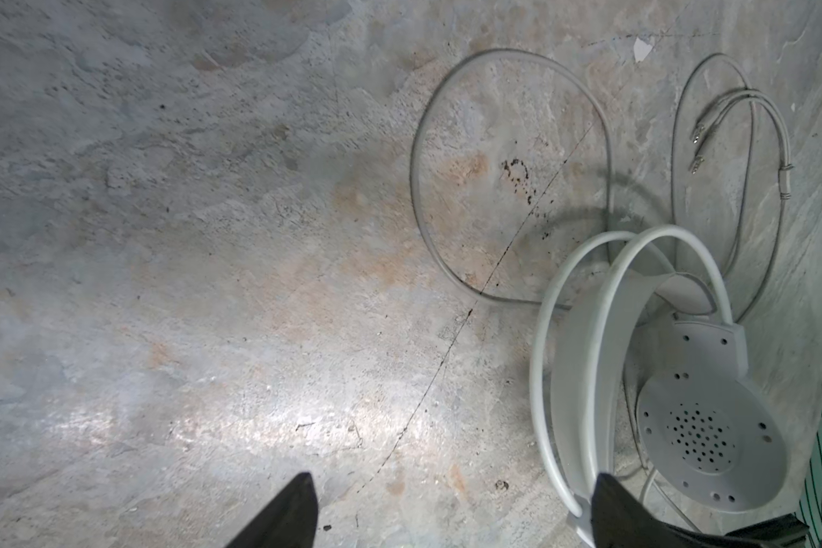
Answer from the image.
Query: From the fingertips, how far forward (along the gripper axis) is the white headset @ (709, 425)?
Result: about 125 mm
Query: In this wrist-cam shot, is the white headset @ (709, 425) on the left or the right side of the fingers?
Result: right
